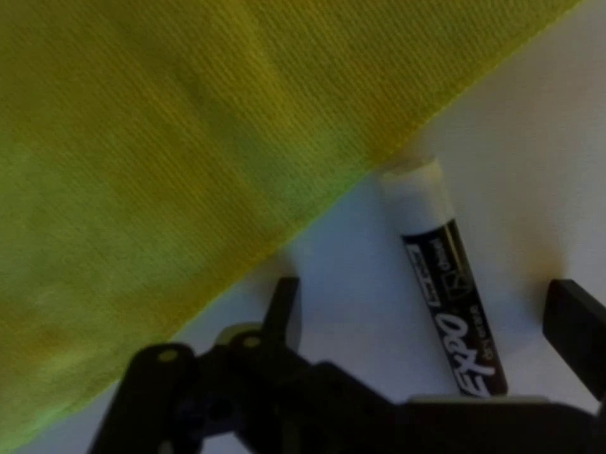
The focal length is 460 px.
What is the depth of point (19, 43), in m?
0.127
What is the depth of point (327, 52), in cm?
13.2
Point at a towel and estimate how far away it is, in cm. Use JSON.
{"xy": [120, 158], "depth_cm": 13.7}
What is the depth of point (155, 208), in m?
0.142
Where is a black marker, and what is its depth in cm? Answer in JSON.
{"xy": [457, 309], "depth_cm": 14.0}
